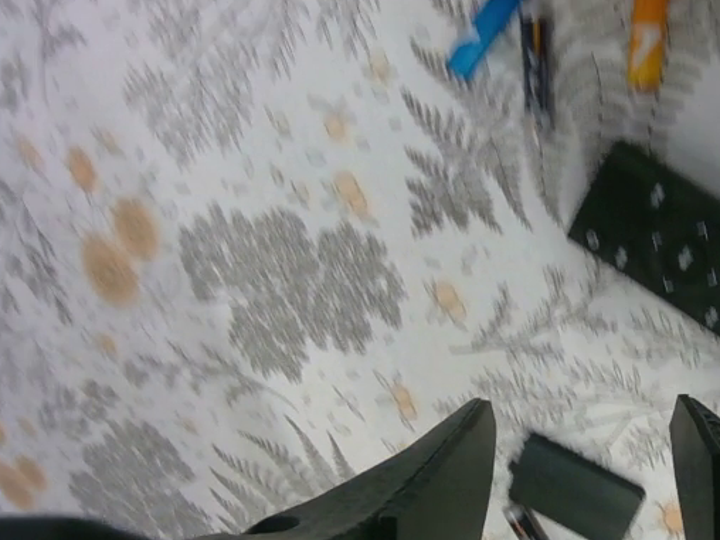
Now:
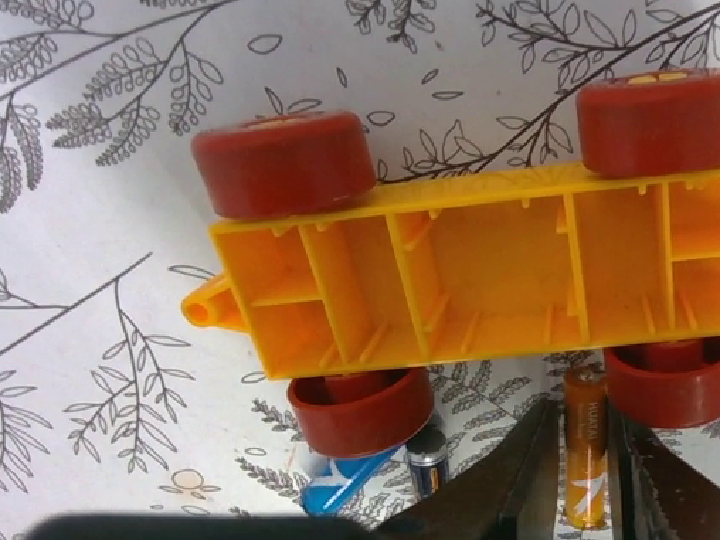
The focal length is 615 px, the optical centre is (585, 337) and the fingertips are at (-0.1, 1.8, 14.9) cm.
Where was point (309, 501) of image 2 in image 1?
[456, 61]
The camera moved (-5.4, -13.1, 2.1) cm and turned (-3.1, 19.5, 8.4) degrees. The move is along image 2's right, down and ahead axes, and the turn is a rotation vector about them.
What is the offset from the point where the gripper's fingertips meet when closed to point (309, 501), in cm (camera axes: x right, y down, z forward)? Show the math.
Match in image 1: (456, 61)
Lens distortion: small
Corrected for the turn = (456, 61) rotated by (3.1, -19.5, -8.4) degrees = (150, 14)
Parallax in y = 14 - 501 = -487 px
Pixels from centre = 14 - 337 = -323 px
Depth = (focal length * move down - pixels from centre * move ahead) / parallax = (615 * (-13.1) - (-323) * 2.1) / (-487) = (-8056.5 - (-678.3)) / (-487) = -7378.2 / (-487) = 15.2 cm
Right of the camera = (x - centre x) * depth / focal length = (309 - 585) * 15.2 / 615 = -6.8 cm
Down from the camera = (y - centre y) * depth / focal length = (501 - 337) * 15.2 / 615 = 4.1 cm
From the fingertips = (right, down, depth) - fingertips = (-6.8, 4.1, 15.2) - (-0.1, 1.8, 14.9) = (-6.7, 2.3, 0.3) cm
Is that point where the fingertips would close? no
